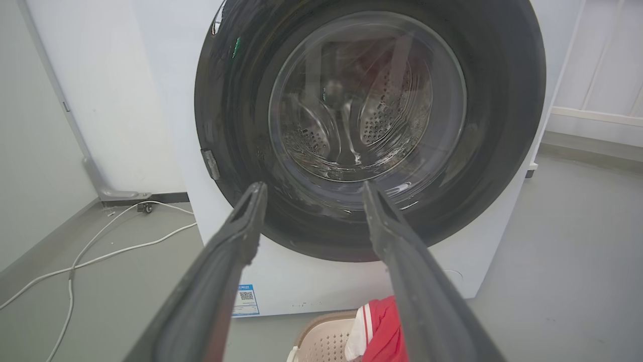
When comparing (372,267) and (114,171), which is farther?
(114,171)

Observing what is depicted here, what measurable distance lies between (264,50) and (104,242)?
3.441 feet

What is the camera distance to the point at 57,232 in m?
0.873

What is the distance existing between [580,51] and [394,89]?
4.867 ft

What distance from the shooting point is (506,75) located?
12.72 inches

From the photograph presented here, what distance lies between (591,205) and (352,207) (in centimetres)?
115.6

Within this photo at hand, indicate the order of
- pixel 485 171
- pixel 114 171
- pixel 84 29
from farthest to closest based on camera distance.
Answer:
pixel 114 171
pixel 84 29
pixel 485 171

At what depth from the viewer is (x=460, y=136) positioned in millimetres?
390

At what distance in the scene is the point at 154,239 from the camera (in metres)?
0.917

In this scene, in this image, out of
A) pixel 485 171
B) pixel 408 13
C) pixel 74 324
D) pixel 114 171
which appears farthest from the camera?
pixel 114 171

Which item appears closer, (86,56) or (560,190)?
(86,56)

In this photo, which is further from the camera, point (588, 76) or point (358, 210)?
point (588, 76)

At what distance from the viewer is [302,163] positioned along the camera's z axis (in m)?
0.439

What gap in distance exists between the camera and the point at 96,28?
0.786 meters

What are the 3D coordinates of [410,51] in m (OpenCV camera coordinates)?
(0.135, -0.180, 0.356)

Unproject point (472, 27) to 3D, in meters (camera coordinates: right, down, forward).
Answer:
(0.196, -0.185, 0.302)

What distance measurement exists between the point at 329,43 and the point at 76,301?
97.7cm

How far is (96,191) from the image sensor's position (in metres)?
1.038

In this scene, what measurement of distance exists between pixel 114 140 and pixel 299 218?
0.991 m

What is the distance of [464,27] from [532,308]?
0.707 metres

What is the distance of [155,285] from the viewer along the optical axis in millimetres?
727

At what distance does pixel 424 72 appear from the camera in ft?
1.241

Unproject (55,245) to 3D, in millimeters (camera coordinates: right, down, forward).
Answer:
(-981, 268, 861)
